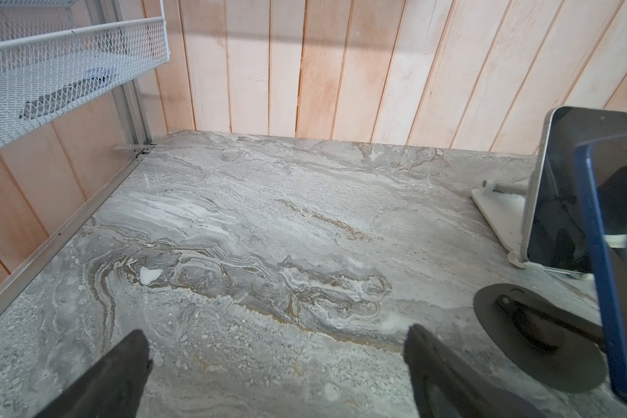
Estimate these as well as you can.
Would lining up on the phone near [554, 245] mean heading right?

Yes.

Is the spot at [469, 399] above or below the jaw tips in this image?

Below.

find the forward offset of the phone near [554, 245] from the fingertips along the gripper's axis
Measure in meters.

About 0.140 meters.

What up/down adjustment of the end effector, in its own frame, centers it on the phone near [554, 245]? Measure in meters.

Down 0.068 meters.

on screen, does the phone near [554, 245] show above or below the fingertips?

Above.

